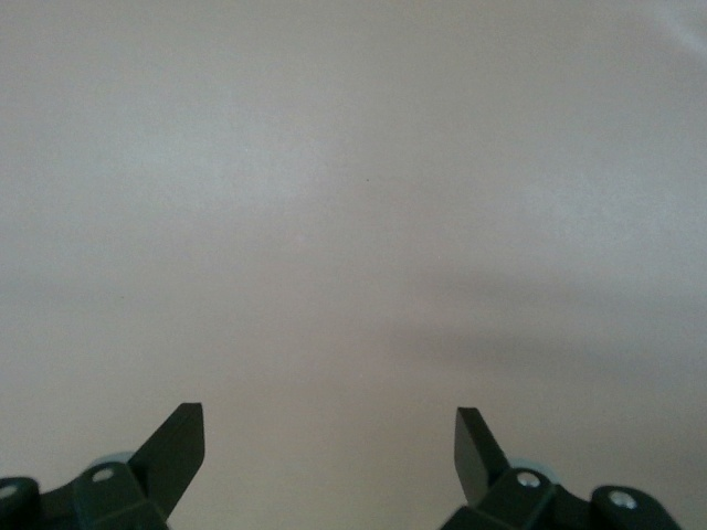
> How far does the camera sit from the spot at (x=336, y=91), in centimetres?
The depth is 56.3 cm.
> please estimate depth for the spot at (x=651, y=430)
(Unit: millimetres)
Close to 604 mm.
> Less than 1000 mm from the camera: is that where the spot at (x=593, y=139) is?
yes
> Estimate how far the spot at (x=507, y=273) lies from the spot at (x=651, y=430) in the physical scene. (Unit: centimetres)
The distance is about 31.0 cm.
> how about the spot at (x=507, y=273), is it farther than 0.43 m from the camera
yes
